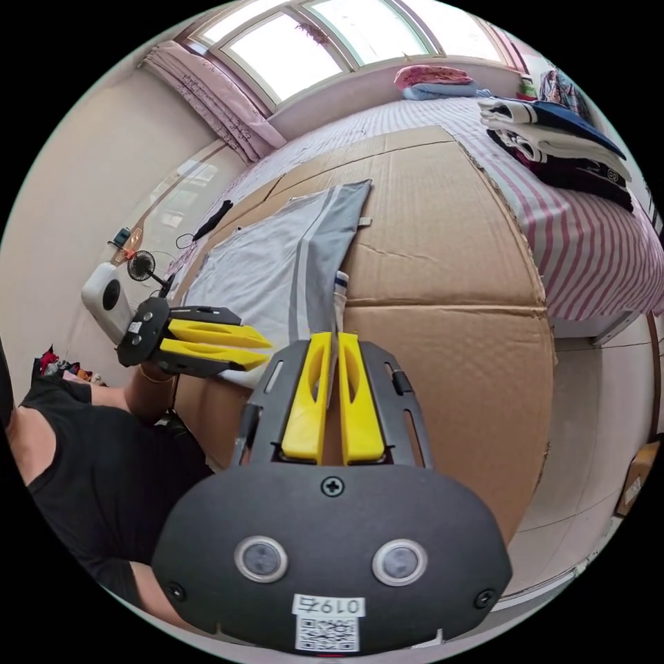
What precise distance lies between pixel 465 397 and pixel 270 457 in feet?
0.51

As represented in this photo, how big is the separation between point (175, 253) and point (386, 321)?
1.81m

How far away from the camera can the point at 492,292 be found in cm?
15.1

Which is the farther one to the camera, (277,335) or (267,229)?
(267,229)

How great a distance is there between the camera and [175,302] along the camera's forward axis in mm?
704

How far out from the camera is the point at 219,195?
1.49 m

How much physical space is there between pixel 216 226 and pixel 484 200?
1249mm

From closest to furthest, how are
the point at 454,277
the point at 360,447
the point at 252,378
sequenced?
the point at 360,447
the point at 454,277
the point at 252,378

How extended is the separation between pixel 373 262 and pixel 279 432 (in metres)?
0.23

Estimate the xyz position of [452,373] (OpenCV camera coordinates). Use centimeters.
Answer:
(10.3, 3.2, 15.0)

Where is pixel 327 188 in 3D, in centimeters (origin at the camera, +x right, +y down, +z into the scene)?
(-1.5, -37.4, 41.1)

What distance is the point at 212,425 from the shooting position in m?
0.29

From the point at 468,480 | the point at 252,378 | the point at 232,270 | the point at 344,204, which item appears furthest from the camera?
the point at 232,270

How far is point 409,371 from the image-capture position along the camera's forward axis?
170mm

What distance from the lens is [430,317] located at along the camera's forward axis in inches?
6.95

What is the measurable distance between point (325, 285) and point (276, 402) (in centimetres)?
19.0

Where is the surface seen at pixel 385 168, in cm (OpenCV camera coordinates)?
(12.0, -38.7, 34.1)

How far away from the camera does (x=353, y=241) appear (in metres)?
0.27

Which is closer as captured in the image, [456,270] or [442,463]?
[442,463]

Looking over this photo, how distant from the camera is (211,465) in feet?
0.83

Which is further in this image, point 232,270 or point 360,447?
point 232,270

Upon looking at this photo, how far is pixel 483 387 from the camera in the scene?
0.13 metres

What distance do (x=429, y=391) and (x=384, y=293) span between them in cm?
11.4
